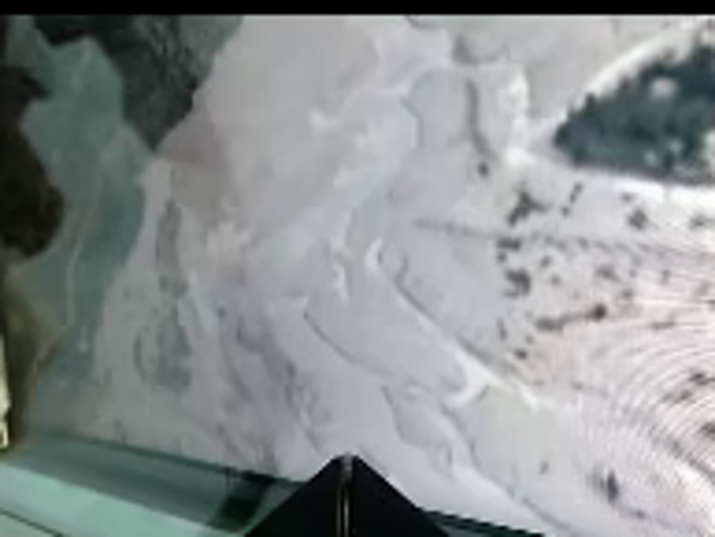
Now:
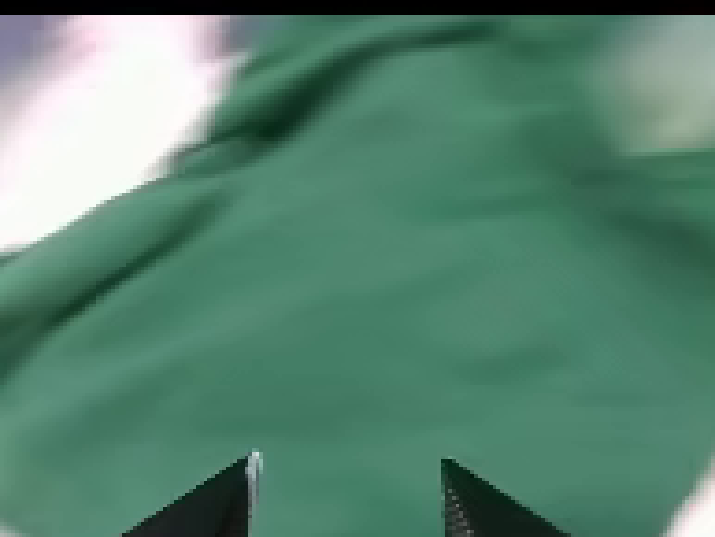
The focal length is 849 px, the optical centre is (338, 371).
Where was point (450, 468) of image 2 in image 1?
on the gripper
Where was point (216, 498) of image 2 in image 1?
on the gripper
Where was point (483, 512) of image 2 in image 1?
on the gripper
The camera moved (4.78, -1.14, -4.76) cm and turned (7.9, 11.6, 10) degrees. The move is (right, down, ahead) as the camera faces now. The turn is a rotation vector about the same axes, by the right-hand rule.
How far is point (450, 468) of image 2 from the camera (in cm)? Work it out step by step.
Same point in image 1: it moves with the camera, so can't triangulate
Depth by eye ≈ 16.2 cm
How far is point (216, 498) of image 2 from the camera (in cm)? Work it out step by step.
Same point in image 1: it moves with the camera, so can't triangulate
Depth by eye ≈ 14.3 cm
